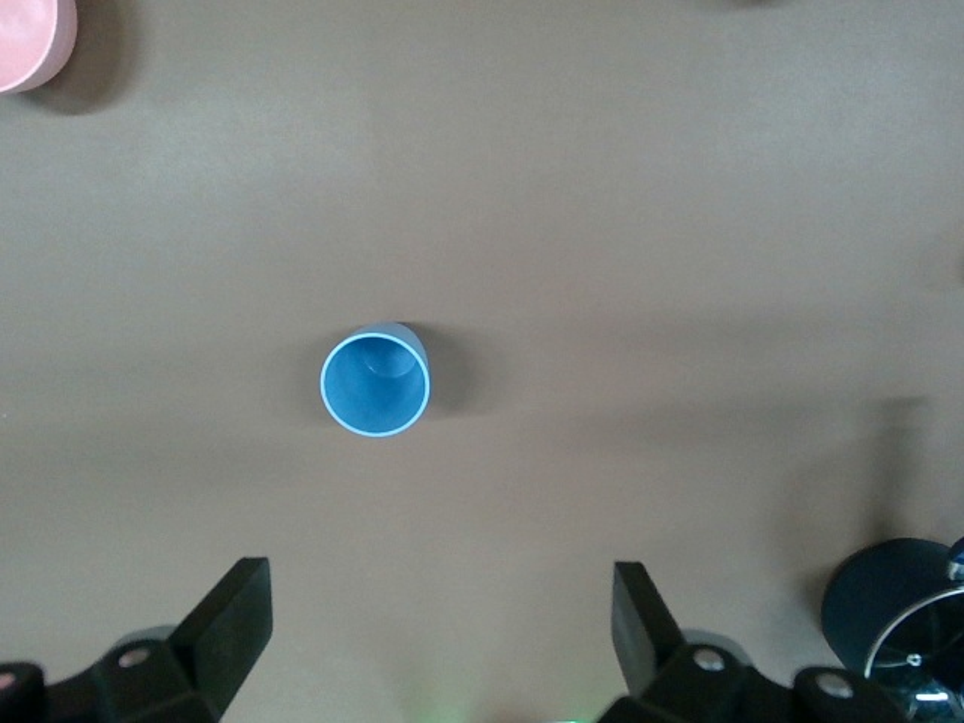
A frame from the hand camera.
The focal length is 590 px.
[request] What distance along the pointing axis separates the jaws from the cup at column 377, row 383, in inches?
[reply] 14.1 inches.
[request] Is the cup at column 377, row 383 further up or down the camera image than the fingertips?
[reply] Up.
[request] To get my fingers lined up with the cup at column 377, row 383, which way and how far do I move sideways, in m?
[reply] 0.082 meters to the left.
